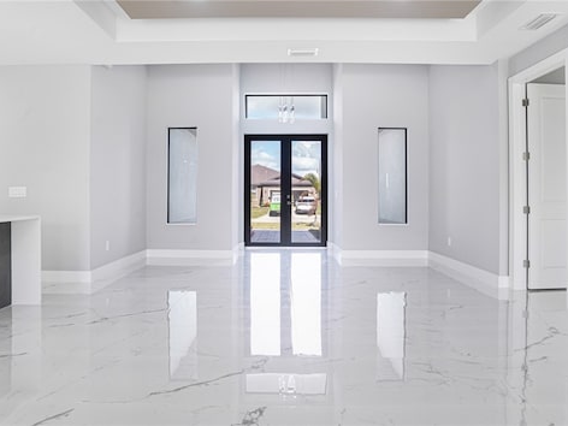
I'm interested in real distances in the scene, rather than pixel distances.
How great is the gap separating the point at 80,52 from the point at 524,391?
492cm

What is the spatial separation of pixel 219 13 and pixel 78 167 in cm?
244

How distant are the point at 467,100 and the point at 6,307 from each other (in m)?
5.59

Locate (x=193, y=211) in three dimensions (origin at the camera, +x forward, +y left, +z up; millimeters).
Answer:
(8181, 1529, 30)

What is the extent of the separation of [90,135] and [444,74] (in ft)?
15.8

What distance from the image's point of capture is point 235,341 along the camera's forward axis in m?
3.30

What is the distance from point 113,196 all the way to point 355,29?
12.0 ft

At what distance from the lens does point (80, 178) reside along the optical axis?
551cm

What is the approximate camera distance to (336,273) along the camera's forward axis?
640cm

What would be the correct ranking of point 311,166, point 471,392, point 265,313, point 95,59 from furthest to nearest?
point 311,166 → point 95,59 → point 265,313 → point 471,392

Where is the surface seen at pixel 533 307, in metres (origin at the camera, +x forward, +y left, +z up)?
(4.42, -2.25, -0.85)

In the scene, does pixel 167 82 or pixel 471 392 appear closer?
pixel 471 392

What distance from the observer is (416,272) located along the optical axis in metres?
6.55

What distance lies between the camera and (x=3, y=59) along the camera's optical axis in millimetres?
5291

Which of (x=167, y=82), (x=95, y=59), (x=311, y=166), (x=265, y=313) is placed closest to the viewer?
(x=265, y=313)

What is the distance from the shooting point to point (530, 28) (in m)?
4.35

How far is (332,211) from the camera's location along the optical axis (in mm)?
9586

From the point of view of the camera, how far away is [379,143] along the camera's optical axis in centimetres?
805

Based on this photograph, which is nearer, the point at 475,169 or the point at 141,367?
the point at 141,367

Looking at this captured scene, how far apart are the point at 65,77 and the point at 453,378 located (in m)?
5.05

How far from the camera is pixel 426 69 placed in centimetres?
780

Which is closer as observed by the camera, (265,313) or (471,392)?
(471,392)

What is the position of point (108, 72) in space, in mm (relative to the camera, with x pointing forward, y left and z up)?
(6050, 2184, 1749)
